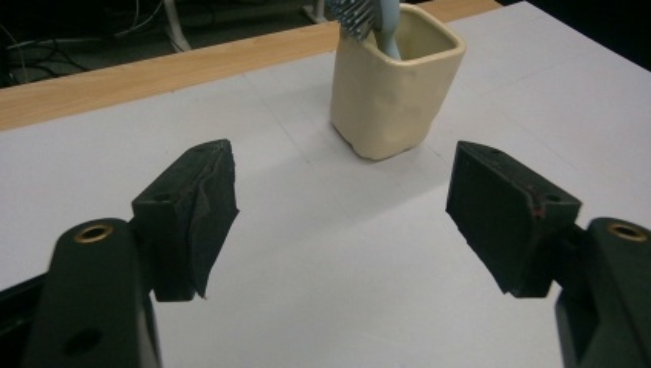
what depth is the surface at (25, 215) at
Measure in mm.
approx. 251mm
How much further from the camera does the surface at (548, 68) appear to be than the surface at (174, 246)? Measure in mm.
approx. 380mm
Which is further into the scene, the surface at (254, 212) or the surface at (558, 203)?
the surface at (254, 212)
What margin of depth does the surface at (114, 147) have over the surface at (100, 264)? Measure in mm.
approx. 238mm
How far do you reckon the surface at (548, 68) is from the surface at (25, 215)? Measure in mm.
approx. 602mm
